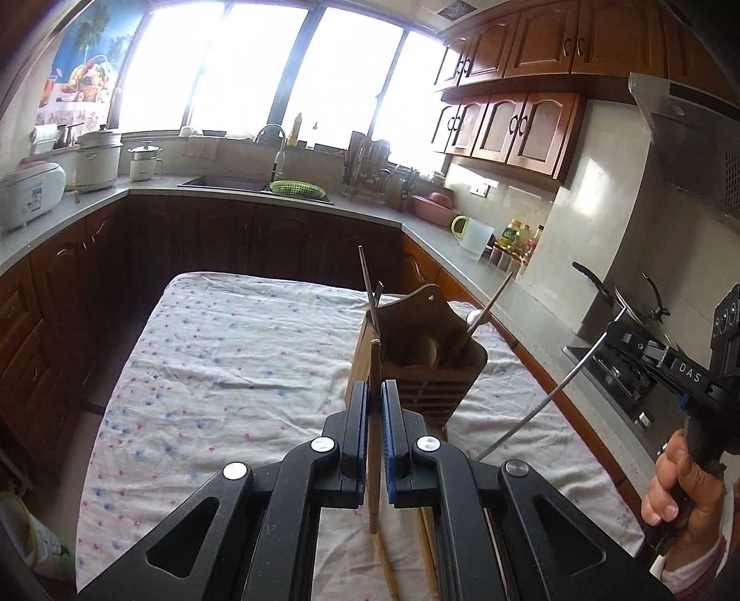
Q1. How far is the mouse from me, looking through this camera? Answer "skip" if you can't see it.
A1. skip

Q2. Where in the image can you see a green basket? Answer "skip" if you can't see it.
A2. 296,188

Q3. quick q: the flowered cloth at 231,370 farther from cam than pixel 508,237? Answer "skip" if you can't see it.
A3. No.

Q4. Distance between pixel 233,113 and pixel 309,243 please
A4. 3.9 ft.

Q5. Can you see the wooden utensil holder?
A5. Yes.

